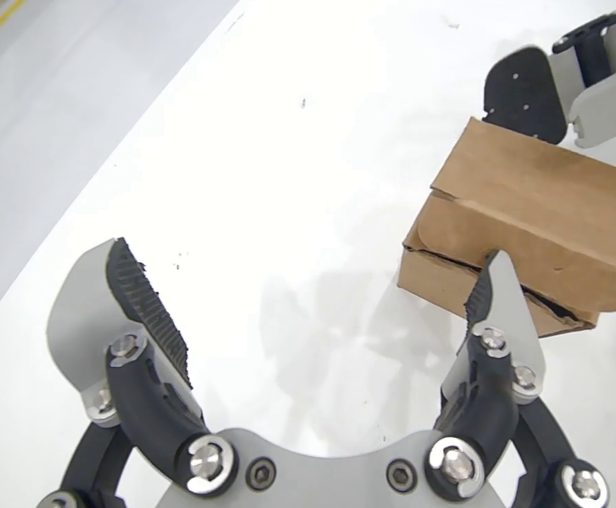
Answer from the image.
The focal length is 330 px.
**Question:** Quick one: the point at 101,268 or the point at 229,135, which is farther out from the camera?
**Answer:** The point at 229,135.

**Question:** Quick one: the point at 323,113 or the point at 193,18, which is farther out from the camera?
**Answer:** The point at 193,18.

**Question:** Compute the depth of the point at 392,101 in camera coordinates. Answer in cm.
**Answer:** 27.5 centimetres.

